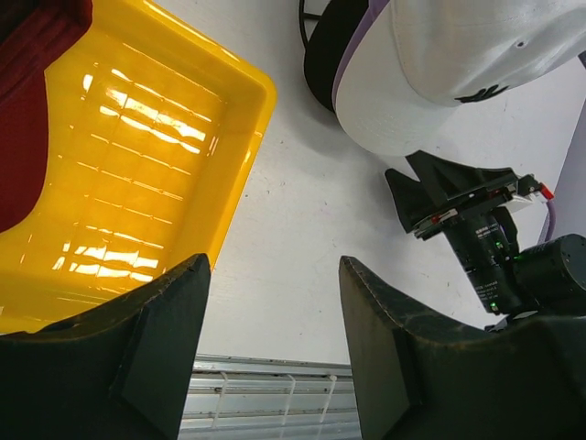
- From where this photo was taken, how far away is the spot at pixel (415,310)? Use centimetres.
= 8.7
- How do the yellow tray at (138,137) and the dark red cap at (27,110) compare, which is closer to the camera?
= dark red cap
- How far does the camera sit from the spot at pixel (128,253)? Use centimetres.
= 32.6
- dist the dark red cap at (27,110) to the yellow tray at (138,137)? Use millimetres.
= 80
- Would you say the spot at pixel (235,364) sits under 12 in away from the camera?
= No
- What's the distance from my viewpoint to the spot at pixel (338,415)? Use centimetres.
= 52.5
